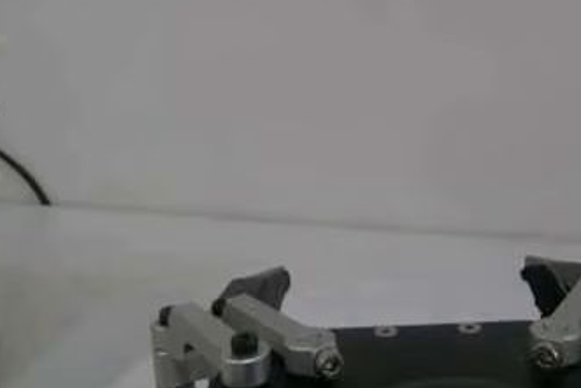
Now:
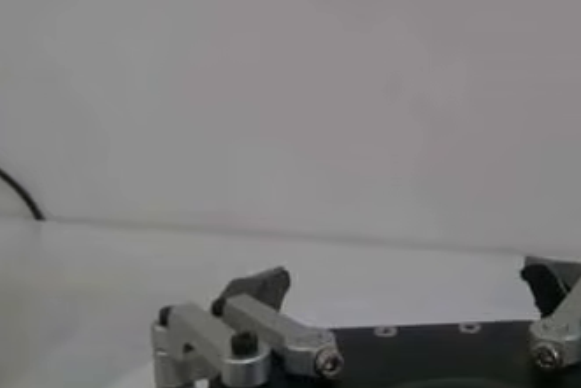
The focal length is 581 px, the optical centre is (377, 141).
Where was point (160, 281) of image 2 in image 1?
[168, 272]
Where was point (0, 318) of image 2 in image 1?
[8, 304]
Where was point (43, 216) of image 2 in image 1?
[49, 201]
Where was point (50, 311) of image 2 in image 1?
[58, 297]
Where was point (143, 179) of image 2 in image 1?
[150, 164]
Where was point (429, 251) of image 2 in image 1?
[443, 237]
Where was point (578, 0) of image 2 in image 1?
out of view
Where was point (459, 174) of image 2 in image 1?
[474, 158]
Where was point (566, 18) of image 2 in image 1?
out of view
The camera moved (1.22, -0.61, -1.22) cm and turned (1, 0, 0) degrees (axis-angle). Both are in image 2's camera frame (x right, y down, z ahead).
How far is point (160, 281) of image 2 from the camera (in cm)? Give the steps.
In image 1: (168, 272)
Lens distortion: small
Corrected for the turn = (168, 272) rotated by (-1, 0, 0) degrees = (167, 283)
Shift in x = 167 - 160 = 7 px, too small to triangulate
Estimated depth ≈ 48.8 cm
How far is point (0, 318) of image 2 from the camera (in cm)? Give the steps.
In image 1: (8, 304)
Lens distortion: small
Corrected for the turn = (8, 304) rotated by (-1, 0, 0) degrees = (6, 315)
Shift in x = 6 - 0 = 6 px, too small to triangulate
Estimated depth ≈ 42.3 cm
